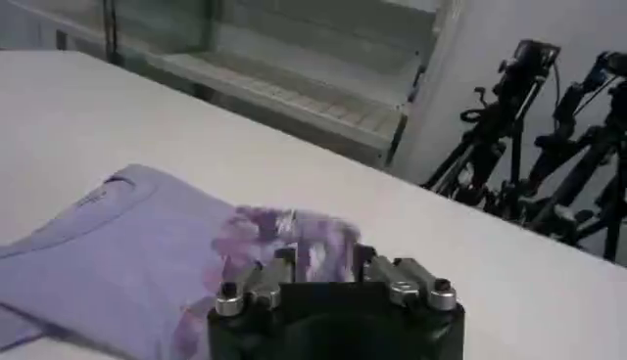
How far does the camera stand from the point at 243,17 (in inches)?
52.42

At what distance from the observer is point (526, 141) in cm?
118.1

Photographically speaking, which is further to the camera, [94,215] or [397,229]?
[397,229]

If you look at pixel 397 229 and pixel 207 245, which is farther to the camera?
pixel 397 229

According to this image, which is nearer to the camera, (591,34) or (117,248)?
(117,248)

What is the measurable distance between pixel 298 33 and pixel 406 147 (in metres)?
0.616

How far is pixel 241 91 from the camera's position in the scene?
103.9 centimetres

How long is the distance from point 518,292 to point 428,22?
0.995m

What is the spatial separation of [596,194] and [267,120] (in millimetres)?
1222

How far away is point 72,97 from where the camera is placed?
0.528m

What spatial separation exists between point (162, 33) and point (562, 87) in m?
1.451

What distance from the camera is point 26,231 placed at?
0.270m

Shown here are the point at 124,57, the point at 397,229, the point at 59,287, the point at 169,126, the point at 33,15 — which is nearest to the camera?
the point at 59,287

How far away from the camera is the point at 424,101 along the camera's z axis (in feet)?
3.904

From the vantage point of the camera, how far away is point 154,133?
0.483 m

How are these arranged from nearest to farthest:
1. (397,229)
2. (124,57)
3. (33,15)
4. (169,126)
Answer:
(397,229) → (169,126) → (124,57) → (33,15)

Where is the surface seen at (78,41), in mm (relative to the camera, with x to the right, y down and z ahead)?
(-1213, -735, 1632)

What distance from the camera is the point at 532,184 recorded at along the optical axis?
0.912 meters

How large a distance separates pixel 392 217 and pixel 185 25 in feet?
4.021

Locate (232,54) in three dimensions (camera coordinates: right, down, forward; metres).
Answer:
(-0.366, -0.569, 1.396)

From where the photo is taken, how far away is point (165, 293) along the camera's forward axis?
0.814ft

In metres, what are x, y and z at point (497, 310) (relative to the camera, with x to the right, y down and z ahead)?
(0.180, 0.125, 0.322)

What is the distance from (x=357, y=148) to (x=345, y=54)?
35.8cm
